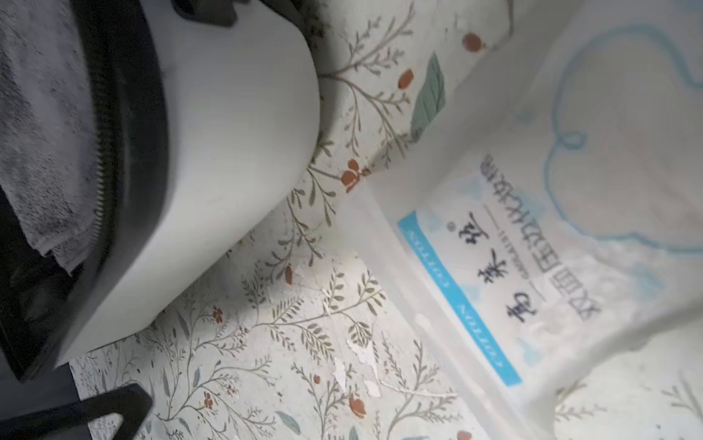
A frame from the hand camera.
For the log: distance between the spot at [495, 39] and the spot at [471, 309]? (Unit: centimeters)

8.7

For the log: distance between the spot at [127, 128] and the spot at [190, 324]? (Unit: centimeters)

27.1

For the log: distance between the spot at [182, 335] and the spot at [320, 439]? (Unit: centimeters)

17.9

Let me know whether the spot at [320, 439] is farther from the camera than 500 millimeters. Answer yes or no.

no

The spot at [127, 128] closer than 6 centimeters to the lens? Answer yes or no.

no

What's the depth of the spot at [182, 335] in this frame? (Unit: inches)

14.7

